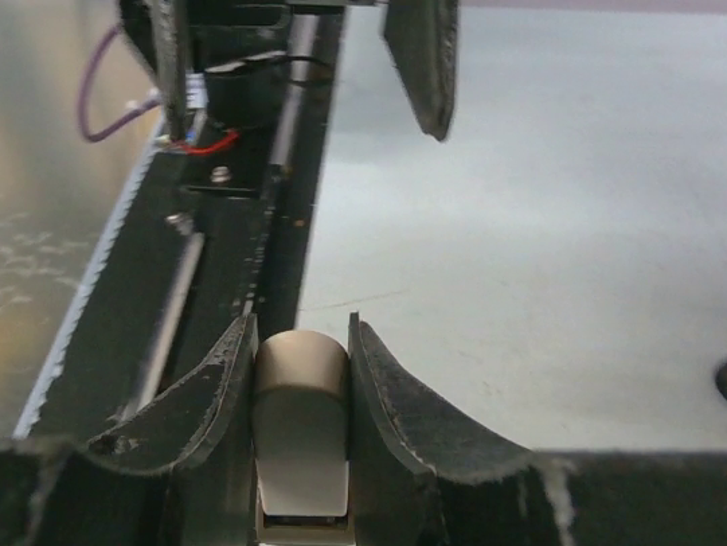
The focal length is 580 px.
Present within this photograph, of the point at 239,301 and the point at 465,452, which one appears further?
the point at 239,301

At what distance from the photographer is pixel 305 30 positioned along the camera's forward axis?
2.096 ft

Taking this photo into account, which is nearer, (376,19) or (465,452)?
(465,452)

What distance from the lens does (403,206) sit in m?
0.471

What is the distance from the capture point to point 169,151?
499 mm

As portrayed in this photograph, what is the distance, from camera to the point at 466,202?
1.562 ft

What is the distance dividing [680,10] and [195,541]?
871 mm

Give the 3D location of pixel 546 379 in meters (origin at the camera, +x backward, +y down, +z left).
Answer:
(-0.380, 0.068, -0.115)

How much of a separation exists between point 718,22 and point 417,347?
54.5 cm

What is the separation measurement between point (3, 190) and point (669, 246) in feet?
1.772

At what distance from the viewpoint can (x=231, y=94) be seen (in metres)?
0.478

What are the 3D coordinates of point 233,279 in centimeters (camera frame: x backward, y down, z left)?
(-41.9, 0.4, 9.6)

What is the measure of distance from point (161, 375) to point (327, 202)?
0.627 ft

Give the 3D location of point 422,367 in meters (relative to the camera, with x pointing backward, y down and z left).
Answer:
(-0.382, 0.061, -0.037)

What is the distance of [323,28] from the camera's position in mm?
640

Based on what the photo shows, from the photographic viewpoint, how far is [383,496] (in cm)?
7.7

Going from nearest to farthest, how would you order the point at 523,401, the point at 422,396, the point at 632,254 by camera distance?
the point at 422,396 → the point at 523,401 → the point at 632,254

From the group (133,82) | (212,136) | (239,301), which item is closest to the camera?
(239,301)

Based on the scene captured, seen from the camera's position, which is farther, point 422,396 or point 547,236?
point 547,236

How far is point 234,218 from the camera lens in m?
0.455

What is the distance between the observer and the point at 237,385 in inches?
3.79

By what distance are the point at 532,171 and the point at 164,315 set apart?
1.053ft

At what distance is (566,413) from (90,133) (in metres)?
0.460
